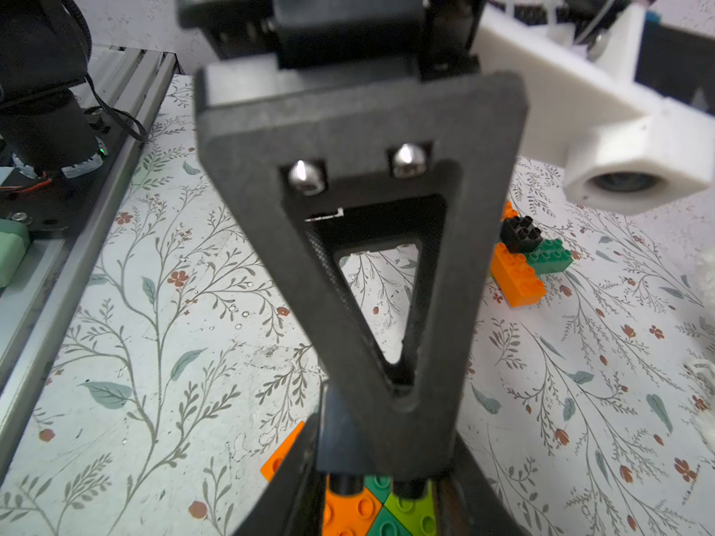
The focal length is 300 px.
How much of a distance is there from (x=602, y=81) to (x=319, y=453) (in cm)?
11.3

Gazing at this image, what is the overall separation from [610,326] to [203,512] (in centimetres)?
41.2

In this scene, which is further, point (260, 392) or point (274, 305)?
point (274, 305)

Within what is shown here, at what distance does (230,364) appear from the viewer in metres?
0.243

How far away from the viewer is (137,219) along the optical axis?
1.031 feet

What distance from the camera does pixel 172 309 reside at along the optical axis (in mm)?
263

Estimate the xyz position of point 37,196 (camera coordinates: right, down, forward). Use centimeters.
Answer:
(-29.3, -6.2, 29.9)

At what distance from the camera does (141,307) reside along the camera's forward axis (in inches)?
10.23

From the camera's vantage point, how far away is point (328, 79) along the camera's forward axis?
0.060 metres

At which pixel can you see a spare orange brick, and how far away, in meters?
[516,278], 0.290 meters

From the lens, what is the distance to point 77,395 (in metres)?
0.218

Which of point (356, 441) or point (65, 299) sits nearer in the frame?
point (356, 441)

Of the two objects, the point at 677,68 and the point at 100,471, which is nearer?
the point at 677,68

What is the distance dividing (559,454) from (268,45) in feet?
1.023

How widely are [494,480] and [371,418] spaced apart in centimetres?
21.4

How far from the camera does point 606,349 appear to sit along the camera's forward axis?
30.2cm

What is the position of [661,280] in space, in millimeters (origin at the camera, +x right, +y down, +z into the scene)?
(426, 17, 387)

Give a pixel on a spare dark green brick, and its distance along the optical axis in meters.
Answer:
(551, 255), 0.318 meters

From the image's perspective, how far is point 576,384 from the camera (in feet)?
0.898
